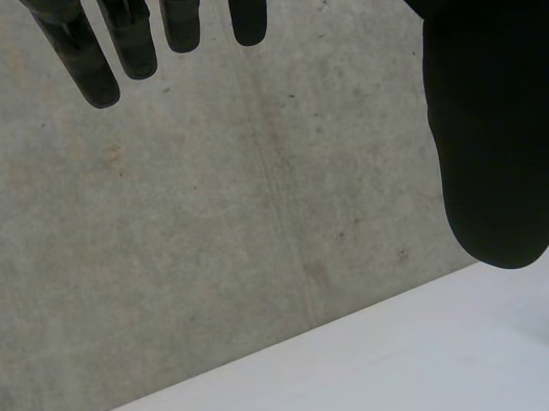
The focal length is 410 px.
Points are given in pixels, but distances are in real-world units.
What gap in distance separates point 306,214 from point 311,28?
34.1 cm

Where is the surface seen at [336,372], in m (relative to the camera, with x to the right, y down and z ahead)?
(0.094, 0.254, 0.629)

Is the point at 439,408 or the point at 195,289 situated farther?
the point at 195,289

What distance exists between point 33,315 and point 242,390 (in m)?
0.36

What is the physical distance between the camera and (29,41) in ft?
2.03

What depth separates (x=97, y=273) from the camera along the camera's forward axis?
674mm

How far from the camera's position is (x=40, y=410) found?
2.182 feet

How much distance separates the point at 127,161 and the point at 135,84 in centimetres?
12.9

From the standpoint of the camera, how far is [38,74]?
62.6cm

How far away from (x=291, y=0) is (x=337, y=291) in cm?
54.4

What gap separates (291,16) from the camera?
0.73 m

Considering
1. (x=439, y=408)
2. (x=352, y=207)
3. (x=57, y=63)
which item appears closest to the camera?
(x=439, y=408)

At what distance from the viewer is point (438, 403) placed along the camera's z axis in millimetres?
515

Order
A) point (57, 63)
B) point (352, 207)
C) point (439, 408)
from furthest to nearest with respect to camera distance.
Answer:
point (352, 207) → point (57, 63) → point (439, 408)

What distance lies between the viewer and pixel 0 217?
628 millimetres

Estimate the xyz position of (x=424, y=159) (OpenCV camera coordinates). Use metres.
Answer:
(0.298, -0.092, 0.822)

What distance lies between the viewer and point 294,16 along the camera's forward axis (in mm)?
733

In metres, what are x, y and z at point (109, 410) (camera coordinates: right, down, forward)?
(-0.280, 0.348, 0.691)

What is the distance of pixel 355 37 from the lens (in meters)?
0.77

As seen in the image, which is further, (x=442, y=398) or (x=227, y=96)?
(x=227, y=96)

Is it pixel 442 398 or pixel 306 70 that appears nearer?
pixel 442 398

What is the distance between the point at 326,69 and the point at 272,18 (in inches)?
5.21

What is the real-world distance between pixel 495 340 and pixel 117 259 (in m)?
0.60
